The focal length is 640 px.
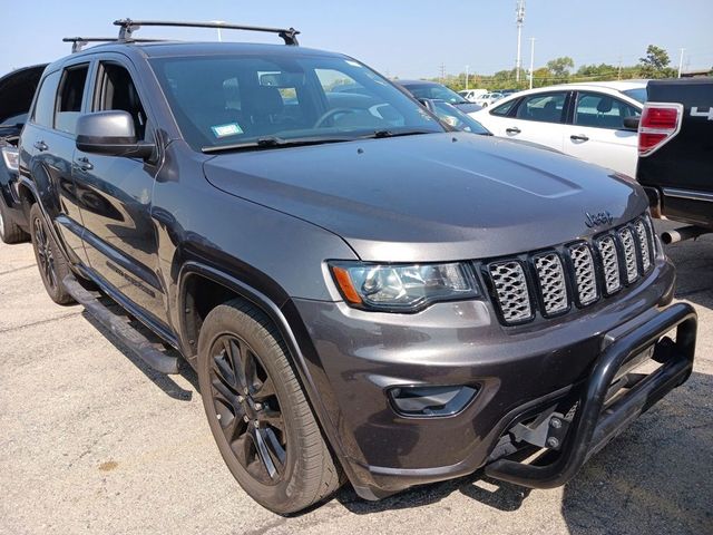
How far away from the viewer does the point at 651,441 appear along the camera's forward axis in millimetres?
2896

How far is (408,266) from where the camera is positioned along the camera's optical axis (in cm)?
197

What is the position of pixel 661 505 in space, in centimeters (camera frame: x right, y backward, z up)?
(119, -248, -93)

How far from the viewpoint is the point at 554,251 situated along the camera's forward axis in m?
2.10

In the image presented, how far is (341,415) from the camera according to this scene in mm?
2027

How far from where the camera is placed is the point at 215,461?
294cm

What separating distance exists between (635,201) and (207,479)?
2164 mm

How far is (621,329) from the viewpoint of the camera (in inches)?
85.7

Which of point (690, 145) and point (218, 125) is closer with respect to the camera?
point (218, 125)

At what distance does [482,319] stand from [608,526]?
3.49 ft

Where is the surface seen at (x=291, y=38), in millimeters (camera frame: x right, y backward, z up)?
(-466, -4555, 1637)

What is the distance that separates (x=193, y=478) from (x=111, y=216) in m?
1.44

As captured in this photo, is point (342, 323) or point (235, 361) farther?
point (235, 361)

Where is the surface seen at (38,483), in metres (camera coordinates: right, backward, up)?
(-1.42, -2.85, -0.97)

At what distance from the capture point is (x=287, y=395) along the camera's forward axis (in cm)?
217

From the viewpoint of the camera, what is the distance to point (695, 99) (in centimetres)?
428

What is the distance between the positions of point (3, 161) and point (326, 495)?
20.3 ft

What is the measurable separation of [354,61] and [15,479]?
299 centimetres

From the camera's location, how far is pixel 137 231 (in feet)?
10.0

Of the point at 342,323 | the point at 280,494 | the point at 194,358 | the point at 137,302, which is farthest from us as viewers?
the point at 137,302

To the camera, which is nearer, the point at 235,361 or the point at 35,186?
the point at 235,361

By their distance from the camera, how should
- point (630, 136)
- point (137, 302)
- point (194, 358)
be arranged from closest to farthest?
1. point (194, 358)
2. point (137, 302)
3. point (630, 136)

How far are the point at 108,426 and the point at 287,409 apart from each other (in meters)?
1.56
